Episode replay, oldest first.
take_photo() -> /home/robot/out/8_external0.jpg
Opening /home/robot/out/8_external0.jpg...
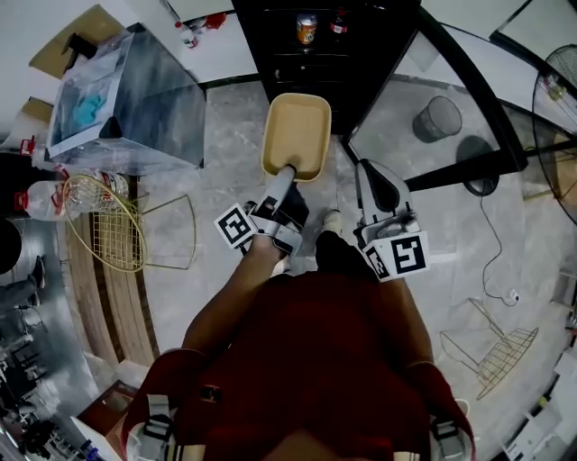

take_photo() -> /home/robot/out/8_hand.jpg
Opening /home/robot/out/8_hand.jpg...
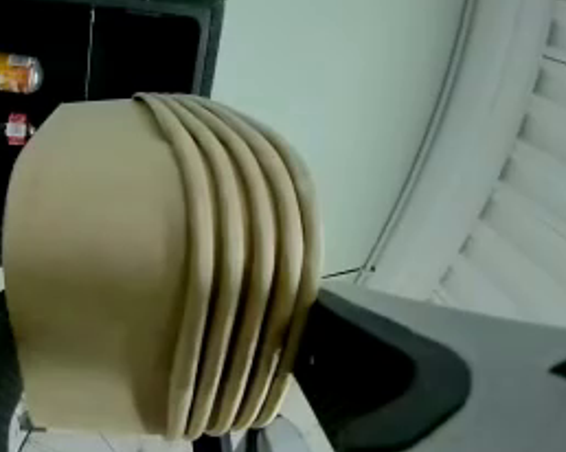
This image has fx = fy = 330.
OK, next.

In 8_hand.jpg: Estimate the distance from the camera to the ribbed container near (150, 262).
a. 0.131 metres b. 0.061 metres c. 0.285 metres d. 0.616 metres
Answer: b. 0.061 metres
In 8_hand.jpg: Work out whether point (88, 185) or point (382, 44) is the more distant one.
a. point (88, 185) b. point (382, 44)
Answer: b. point (382, 44)
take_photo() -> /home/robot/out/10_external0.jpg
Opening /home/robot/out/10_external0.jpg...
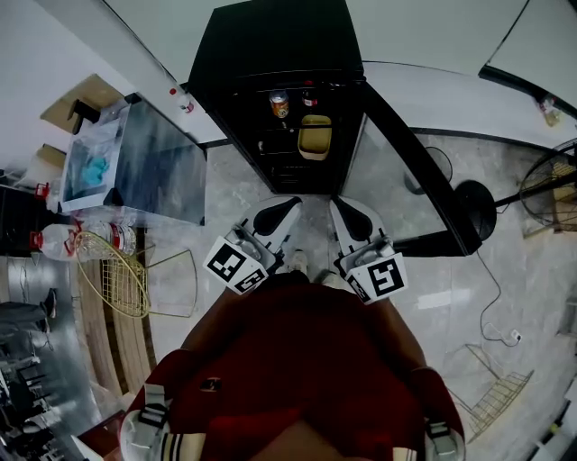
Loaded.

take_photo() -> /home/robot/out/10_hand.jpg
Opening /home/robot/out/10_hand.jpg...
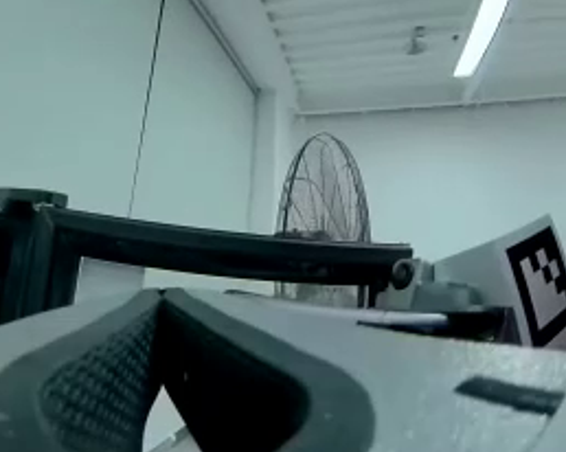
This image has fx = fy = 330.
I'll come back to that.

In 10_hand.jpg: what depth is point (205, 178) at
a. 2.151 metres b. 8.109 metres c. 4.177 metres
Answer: a. 2.151 metres
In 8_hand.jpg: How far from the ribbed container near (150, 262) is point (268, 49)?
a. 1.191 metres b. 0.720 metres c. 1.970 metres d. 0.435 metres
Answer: a. 1.191 metres
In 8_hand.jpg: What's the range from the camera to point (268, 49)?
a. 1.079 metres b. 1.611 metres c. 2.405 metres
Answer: a. 1.079 metres
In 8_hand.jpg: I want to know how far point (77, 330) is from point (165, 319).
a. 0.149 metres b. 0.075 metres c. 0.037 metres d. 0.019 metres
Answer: d. 0.019 metres
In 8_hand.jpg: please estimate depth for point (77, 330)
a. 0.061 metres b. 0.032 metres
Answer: a. 0.061 metres
